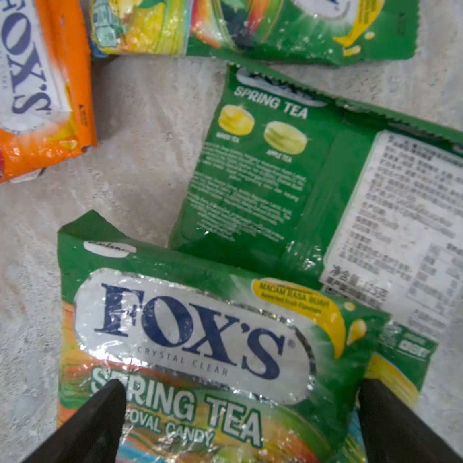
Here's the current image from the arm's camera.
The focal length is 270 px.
If the image is cropped to the columns between its right edge and the yellow-green packet located at [245, 17]'s center, is the face-down green packet located at [328, 180]'s center inside the crop?
=> Yes
Which way should the face-down green packet located at [328, 180] slide to reach the farther side edge of the photo, left or right?
=> Left
Which of the face-down green packet located at [328, 180] or the yellow-green packet located at [245, 17] survives longer if the picture is cropped upward from its bottom?
=> The yellow-green packet
